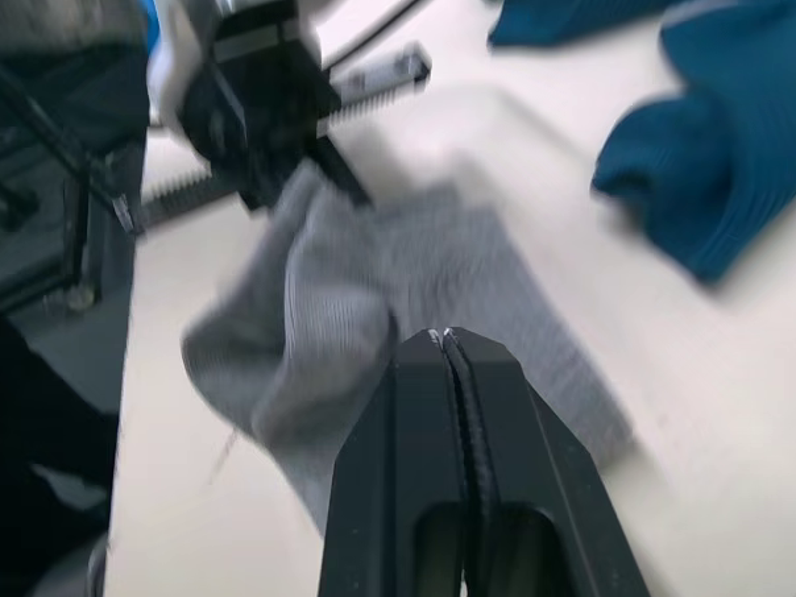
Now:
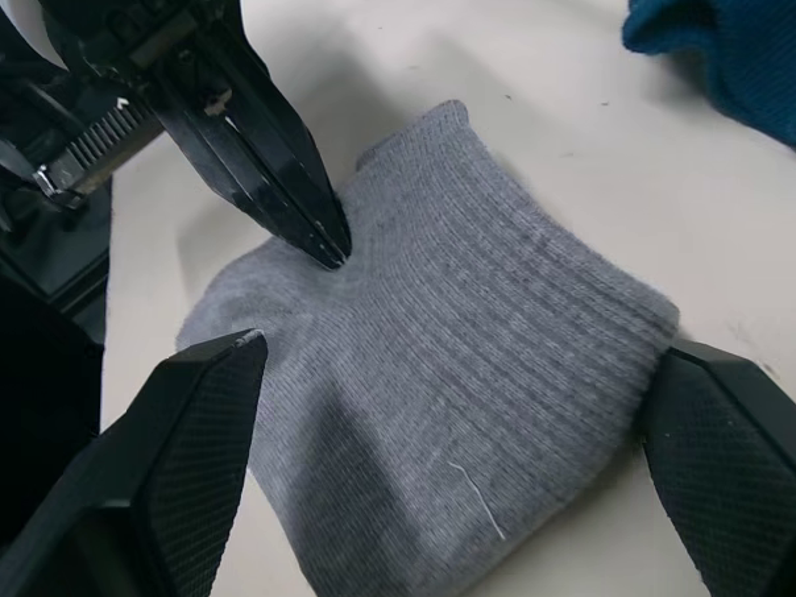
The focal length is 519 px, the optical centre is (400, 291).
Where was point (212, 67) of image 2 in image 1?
[296, 149]
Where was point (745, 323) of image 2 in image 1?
[650, 391]
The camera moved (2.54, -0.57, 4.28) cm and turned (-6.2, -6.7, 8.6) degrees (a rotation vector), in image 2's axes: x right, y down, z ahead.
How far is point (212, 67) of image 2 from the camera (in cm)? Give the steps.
Same point in image 1: (296, 149)
Lens distortion: small
Without the rotation = (296, 149) rotated by (6.2, 6.7, -8.6) degrees = (331, 103)
Disparity in x = 331 - 212 = 119 px
Pixels from centre = 331 - 400 = -69 px
Depth = (focal length * move right - pixels from centre * move ahead) / disparity = (519 * 2.54 - (-69) * 4.28) / 119 = (1318.26 - (-295.32)) / 119 = 1613.58 / 119 = 13.6 cm
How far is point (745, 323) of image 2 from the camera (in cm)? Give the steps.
Same point in image 1: (650, 391)
Lens distortion: small
Without the rotation = (650, 391) rotated by (6.2, 6.7, -8.6) degrees = (735, 294)
Disparity in y = 294 - 323 = -29 px
Pixels from centre = 294 - 291 = 3 px
Depth = (focal length * move down - pixels from centre * move ahead) / disparity = (519 * (-0.57) - 3 * 4.28) / (-29) = (-295.83 - 12.84) / (-29) = -308.67 / (-29) = 10.6 cm
